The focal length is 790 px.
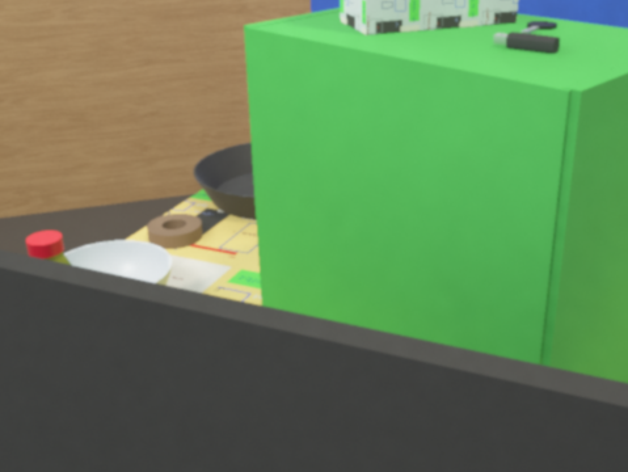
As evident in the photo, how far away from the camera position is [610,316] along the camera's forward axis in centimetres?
64.8

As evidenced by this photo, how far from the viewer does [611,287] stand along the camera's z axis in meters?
0.63

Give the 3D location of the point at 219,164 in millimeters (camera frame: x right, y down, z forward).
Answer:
(-145, -111, 1231)

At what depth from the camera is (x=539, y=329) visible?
58.3 centimetres

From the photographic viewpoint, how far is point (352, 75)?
641 millimetres

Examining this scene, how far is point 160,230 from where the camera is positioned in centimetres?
104.1

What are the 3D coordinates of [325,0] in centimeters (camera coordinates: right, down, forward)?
(2.2, -43.6, 146.5)

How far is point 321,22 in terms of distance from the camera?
0.73 m

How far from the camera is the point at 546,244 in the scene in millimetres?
554

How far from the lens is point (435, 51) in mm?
614

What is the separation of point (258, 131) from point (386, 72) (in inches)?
7.09

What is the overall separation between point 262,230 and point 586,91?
0.38 m

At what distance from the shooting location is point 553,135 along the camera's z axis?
0.52m

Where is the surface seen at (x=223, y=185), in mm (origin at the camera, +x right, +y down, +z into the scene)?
(-138, -77, 1218)
